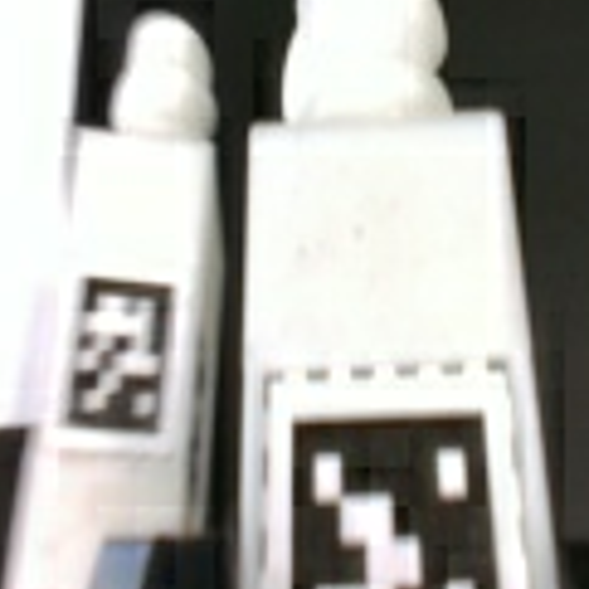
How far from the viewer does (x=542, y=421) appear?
197 mm

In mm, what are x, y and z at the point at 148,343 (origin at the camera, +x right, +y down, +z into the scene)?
(-31, 6, 167)

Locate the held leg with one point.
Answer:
[382,284]

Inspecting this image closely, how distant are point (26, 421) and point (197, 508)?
0.161 ft

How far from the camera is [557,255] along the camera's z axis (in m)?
0.211

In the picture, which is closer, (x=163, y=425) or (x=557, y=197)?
(x=163, y=425)

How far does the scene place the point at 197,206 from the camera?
0.580 ft

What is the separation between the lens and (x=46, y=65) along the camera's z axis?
9.00 inches

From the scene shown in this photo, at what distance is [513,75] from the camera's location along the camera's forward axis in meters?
0.229

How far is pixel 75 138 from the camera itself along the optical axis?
22.1 centimetres

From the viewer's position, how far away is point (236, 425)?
197 mm

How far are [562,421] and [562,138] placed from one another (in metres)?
0.052

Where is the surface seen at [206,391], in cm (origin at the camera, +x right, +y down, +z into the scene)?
(-2.0, 1.3, 18.3)

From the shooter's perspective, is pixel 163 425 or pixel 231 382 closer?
pixel 163 425

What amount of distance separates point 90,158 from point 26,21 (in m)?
0.068

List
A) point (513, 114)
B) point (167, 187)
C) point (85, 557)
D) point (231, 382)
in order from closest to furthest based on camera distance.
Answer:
point (85, 557), point (167, 187), point (231, 382), point (513, 114)

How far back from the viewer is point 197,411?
0.172m

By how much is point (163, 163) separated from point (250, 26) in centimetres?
6.3
